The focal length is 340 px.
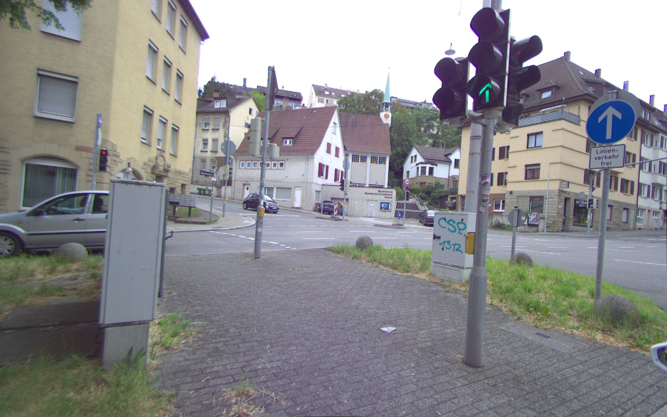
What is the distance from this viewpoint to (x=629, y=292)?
5667 mm

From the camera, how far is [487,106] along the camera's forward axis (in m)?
2.94

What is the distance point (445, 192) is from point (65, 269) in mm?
54224

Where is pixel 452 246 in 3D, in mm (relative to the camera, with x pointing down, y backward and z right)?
(652, -6590, 2241)

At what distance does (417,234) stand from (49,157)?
51.5 feet

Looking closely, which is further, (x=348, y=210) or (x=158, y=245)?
(x=348, y=210)

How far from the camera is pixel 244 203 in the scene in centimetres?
2956

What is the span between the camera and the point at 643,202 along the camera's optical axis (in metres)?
41.6

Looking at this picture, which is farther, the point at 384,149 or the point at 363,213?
the point at 384,149

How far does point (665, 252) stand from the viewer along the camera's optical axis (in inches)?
544

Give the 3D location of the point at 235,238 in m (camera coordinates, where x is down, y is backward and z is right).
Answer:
(0.87, -11.20, -3.31)

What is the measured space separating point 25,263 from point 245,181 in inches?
1530

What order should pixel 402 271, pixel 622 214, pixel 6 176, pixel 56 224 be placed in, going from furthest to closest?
1. pixel 622 214
2. pixel 6 176
3. pixel 56 224
4. pixel 402 271

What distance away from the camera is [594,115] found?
16.1 ft

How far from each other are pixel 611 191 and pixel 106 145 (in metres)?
46.0

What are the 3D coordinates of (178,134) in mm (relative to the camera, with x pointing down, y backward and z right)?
(-4767, -22095, -10189)

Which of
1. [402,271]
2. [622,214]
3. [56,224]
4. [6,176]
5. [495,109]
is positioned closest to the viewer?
[495,109]

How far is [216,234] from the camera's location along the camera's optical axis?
12.2m

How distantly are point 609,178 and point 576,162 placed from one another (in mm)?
7110

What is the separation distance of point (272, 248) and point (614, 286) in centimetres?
734

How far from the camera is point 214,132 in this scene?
4776cm

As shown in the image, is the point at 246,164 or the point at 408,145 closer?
the point at 246,164

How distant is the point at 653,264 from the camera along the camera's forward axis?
31.2 ft
